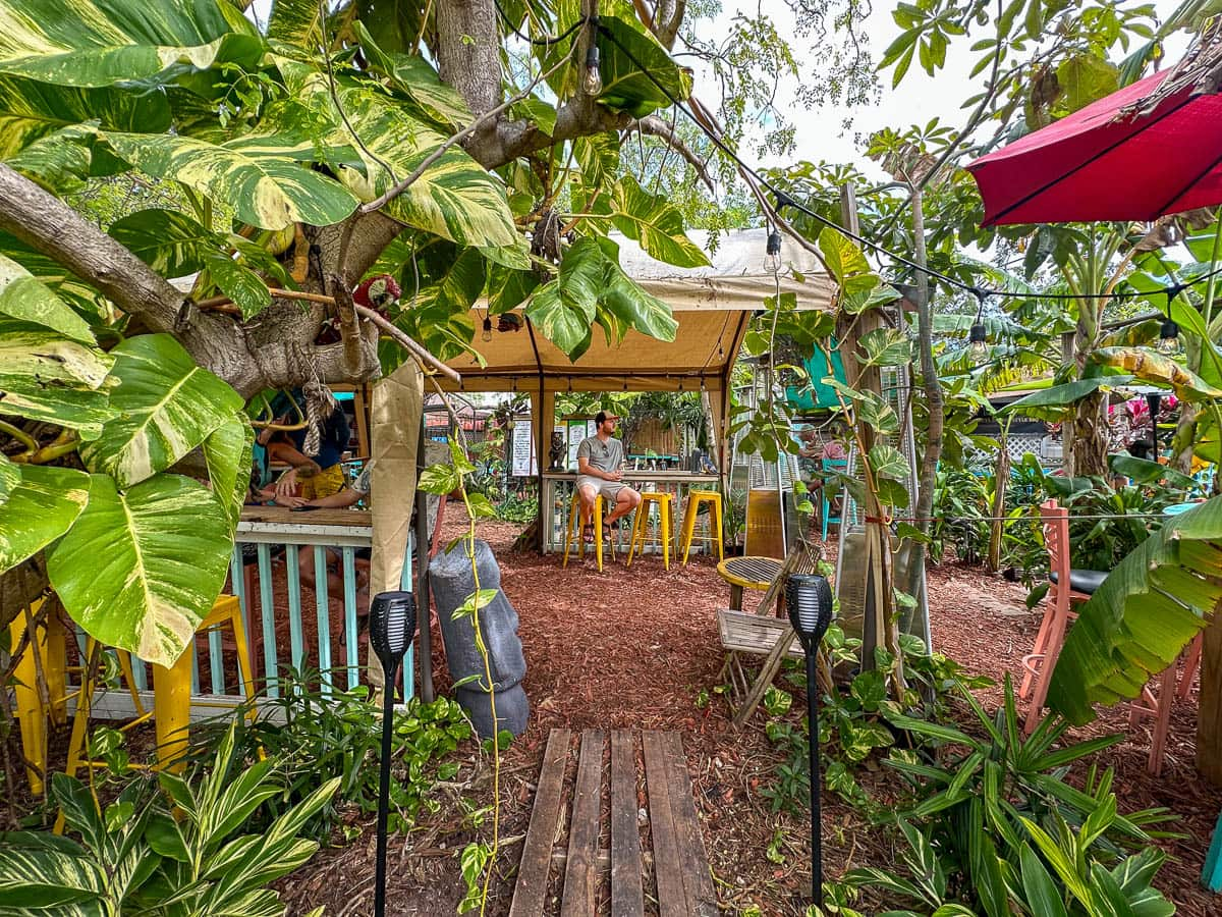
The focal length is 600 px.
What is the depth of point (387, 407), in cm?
303.9
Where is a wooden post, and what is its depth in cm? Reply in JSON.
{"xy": [866, 438], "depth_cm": 292.0}
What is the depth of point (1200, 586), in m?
2.054
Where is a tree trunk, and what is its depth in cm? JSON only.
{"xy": [930, 432], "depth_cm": 323.2}
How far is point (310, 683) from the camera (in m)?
2.982
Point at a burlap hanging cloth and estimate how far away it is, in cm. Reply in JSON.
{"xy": [393, 479], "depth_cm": 301.9}
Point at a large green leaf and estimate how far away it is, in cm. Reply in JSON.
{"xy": [244, 173], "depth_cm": 130.2}
